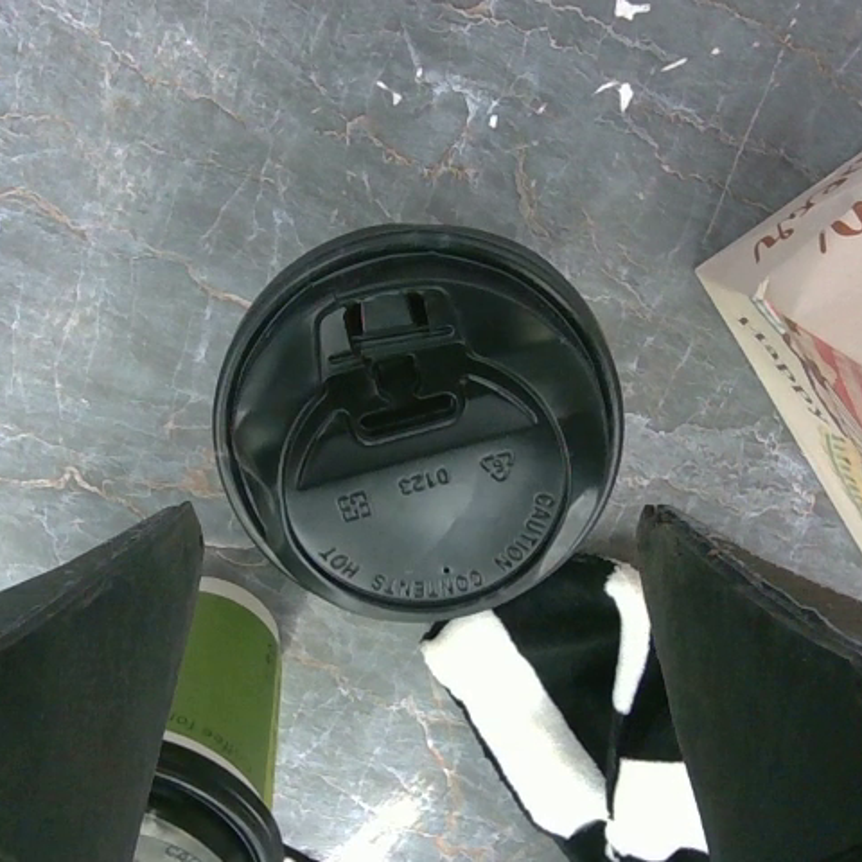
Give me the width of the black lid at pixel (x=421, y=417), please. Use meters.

Around 0.084 m.

